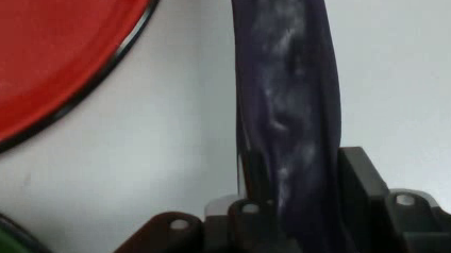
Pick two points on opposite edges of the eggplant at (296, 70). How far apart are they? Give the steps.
Real span ≈ 3.2 cm
Opposite edges: (236, 77), (335, 66)
Span in pixels = sqrt((335 - 236)^2 + (77 - 66)^2) = 100 px
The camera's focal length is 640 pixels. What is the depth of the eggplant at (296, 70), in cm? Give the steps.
Depth = focal length * real span / span in pixels = 640 * 3.2 / 100 = 20.5 cm
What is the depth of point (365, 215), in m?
0.161
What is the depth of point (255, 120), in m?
0.194
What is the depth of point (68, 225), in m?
0.280
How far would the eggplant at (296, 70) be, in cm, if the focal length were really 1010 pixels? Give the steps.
Depth = focal length * real span / span in pixels = 1010 * 3.2 / 100 = 32.3 cm
